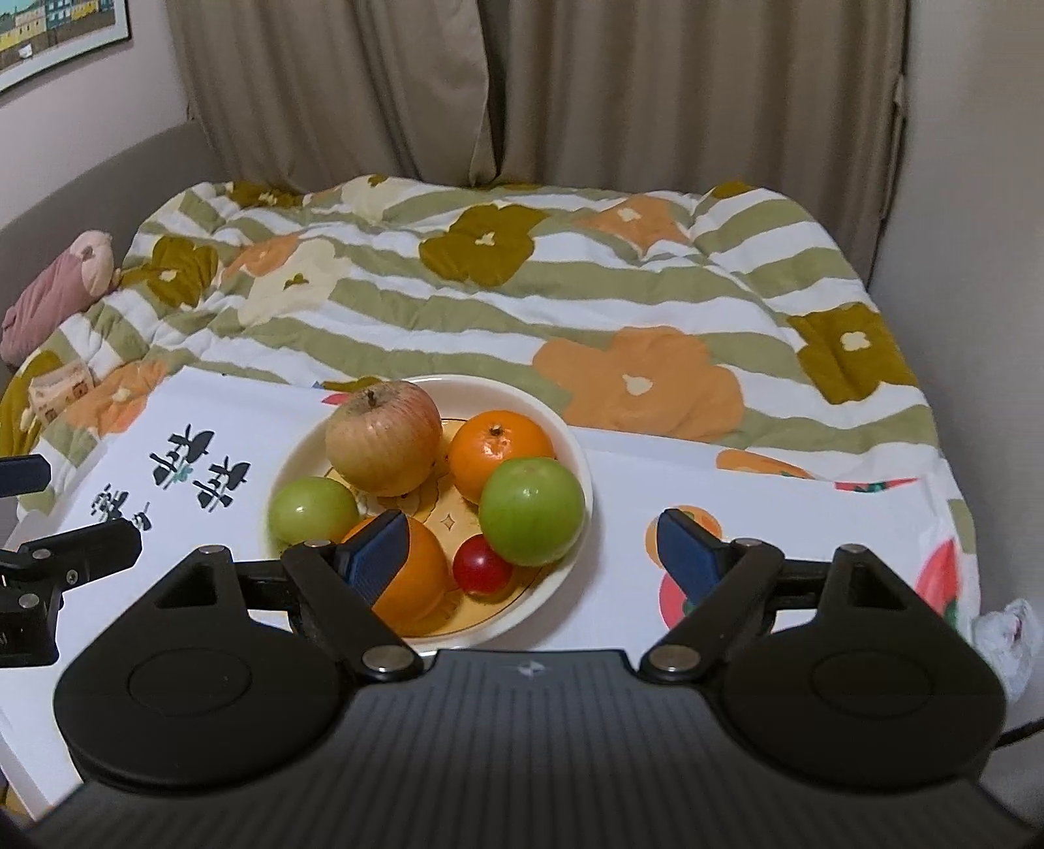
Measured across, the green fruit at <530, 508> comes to 0.05 metres.
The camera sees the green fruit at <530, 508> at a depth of 0.22 metres.
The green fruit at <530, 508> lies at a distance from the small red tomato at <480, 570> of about 0.05 metres.
